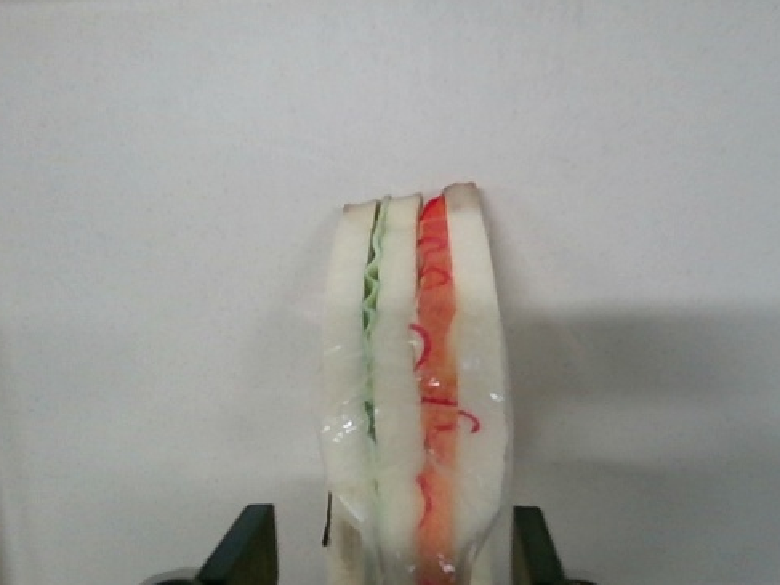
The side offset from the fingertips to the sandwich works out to 0.005 m to the right.
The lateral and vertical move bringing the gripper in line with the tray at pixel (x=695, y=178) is 0.095 m to the right and 0.095 m up.
